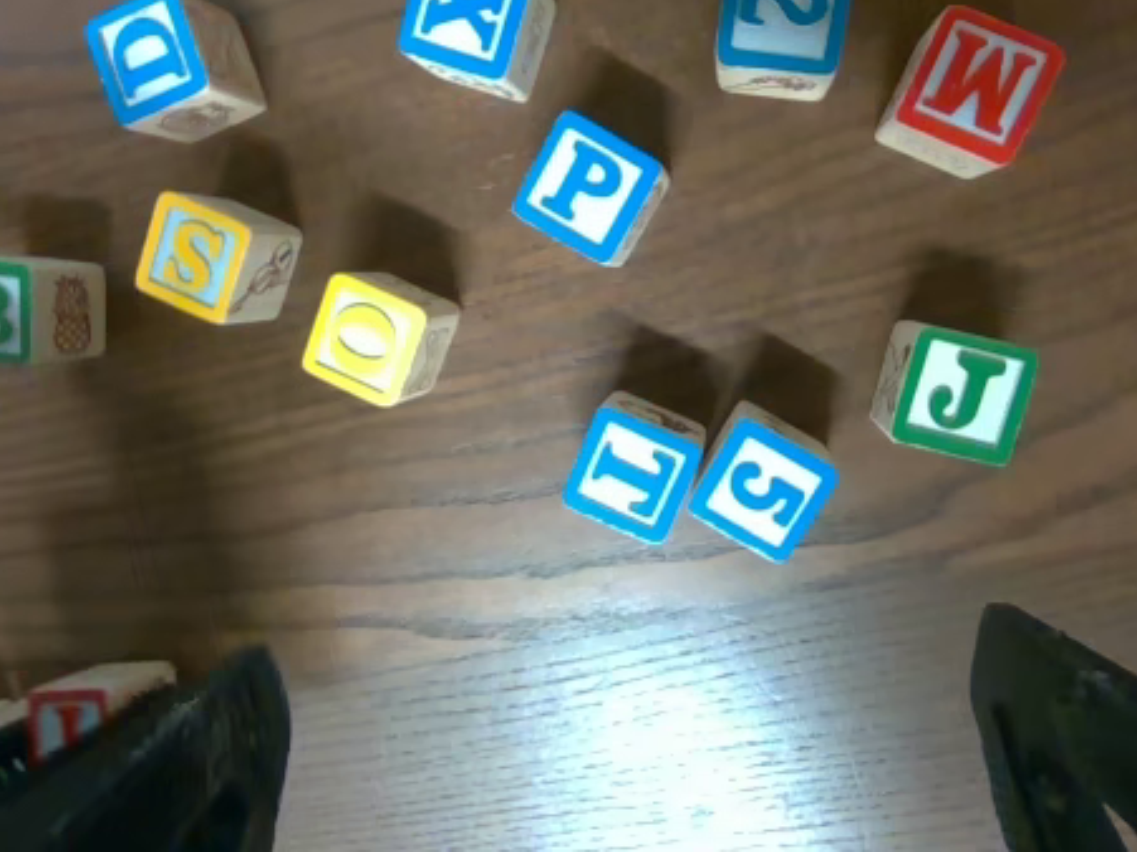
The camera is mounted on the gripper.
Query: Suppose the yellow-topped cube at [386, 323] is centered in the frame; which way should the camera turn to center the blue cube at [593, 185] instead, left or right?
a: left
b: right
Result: b
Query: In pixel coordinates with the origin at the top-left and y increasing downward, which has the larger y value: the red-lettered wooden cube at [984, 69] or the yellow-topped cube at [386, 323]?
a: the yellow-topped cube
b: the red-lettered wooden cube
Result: a
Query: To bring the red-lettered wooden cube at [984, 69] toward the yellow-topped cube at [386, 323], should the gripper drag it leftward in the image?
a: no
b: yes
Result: b
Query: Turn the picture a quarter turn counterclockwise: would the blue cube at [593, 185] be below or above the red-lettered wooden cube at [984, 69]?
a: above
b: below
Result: b
